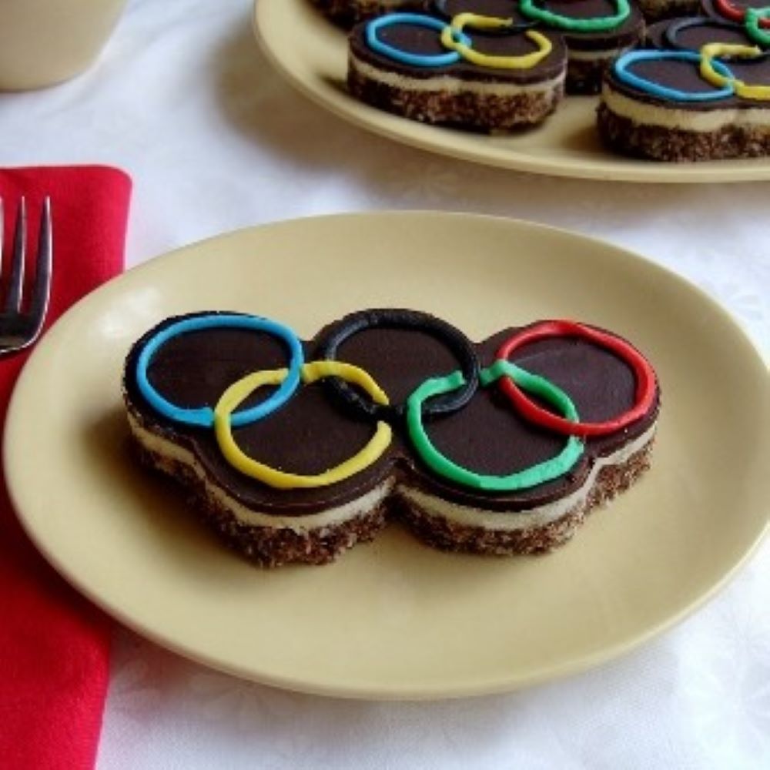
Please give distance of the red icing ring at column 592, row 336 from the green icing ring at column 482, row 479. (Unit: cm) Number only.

6.3

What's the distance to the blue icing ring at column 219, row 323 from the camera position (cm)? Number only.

49.6

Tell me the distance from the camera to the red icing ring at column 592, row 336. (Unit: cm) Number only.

49.8

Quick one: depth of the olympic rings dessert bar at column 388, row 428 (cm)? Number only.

46.8

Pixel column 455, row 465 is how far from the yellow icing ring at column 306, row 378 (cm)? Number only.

4.8

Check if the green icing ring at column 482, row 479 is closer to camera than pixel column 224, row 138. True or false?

true

